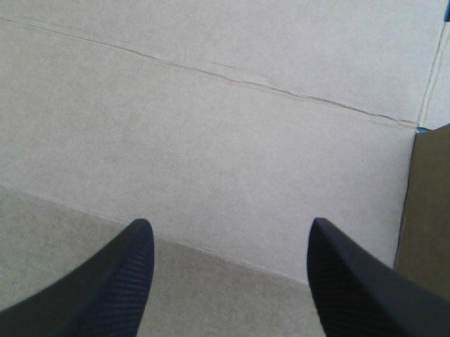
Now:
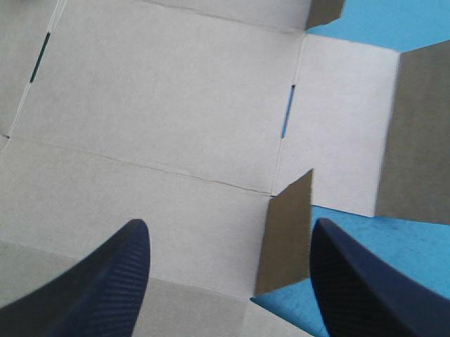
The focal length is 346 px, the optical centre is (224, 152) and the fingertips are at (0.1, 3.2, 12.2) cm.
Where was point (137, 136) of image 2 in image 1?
[181, 16]
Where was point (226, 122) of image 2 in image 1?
out of view
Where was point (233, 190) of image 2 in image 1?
[346, 115]
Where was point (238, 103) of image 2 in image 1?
out of view
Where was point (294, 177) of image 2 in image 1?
out of view
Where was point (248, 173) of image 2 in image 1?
[376, 86]
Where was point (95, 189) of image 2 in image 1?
[117, 103]
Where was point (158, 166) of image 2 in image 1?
[217, 68]
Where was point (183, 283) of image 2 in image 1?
[262, 268]
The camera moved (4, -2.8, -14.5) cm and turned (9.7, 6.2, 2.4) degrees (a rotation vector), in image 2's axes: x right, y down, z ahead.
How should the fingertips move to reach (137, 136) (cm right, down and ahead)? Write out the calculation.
Match in image 1: (181, 16)
Lens distortion: small
Corrected for the turn = (181, 16) rotated by (-9.7, -6.2, -2.4) degrees = (141, 81)
Parallax in y = 81 - 136 = -55 px
Pixels from centre = 81 - 152 = -71 px
Depth = (focal length × move down - pixels from centre × move ahead) / parallax = (346 × (-2.8) - (-71) × (-14.5)) / (-55) = (-968.8 - 1029.5) / (-55) = -1998.3 / (-55) = 36.3 cm
Right of the camera = (x - centre x) × depth / focal length = (137 - 224) × 36.3 / 346 = -9.1 cm
Down from the camera = (y - centre y) × depth / focal length = (136 - 152) × 36.3 / 346 = -1.7 cm
From the fingertips = (right, down, depth) - fingertips = (-9.1, -1.7, 36.3) - (0.1, 3.2, 12.2) = (-9.2, -4.9, 24.1) cm
Between the fingers? no
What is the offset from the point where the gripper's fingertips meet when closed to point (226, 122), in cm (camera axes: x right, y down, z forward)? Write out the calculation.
Match in image 1: out of view, so can't triangulate
Depth by eye ≈ 37.1 cm
Right of the camera = (x - centre x) × depth / focal length = (226 - 224) × 37.1 / 346 = 0.2 cm
Down from the camera = (y - centre y) × depth / focal length = (122 - 152) × 37.1 / 346 = -3.2 cm
From the fingertips = (right, down, depth) - fingertips = (0.2, -3.2, 37.1) - (0.1, 3.2, 12.2) = (0.1, -6.4, 24.9) cm
Between the fingers? no
